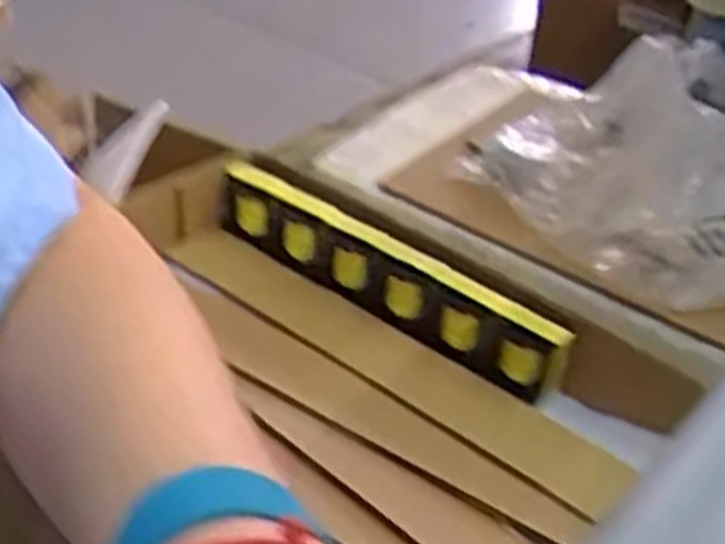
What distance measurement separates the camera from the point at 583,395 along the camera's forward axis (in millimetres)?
641

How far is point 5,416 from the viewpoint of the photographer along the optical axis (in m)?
0.295

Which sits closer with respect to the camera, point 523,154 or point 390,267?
point 390,267

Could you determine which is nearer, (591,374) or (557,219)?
(591,374)

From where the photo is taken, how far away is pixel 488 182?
83.3cm

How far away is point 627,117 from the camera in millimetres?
871

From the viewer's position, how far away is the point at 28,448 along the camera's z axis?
28.9cm

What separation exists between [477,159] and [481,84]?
185 millimetres

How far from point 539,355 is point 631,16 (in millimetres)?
1269

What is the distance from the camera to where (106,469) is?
277mm

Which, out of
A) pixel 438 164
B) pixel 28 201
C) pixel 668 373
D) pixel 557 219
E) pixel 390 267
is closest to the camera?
pixel 28 201

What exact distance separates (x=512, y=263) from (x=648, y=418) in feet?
0.646

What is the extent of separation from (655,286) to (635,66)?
20.5 cm

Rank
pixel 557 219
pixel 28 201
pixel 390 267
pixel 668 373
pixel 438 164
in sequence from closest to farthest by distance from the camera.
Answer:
pixel 28 201 → pixel 668 373 → pixel 390 267 → pixel 557 219 → pixel 438 164

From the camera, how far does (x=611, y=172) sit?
815 mm

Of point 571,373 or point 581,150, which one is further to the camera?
point 581,150

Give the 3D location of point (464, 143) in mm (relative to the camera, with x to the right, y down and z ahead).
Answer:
(87, -109, 896)

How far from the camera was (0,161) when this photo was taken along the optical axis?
0.291 metres

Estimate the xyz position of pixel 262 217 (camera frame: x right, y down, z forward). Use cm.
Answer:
(-6.7, -3.7, 71.0)

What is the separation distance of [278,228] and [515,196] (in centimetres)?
20.9

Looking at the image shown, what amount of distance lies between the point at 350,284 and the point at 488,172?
20.9 centimetres

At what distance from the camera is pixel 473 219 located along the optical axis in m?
0.813

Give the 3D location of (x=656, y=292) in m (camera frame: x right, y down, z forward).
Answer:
(0.208, 0.015, 0.739)
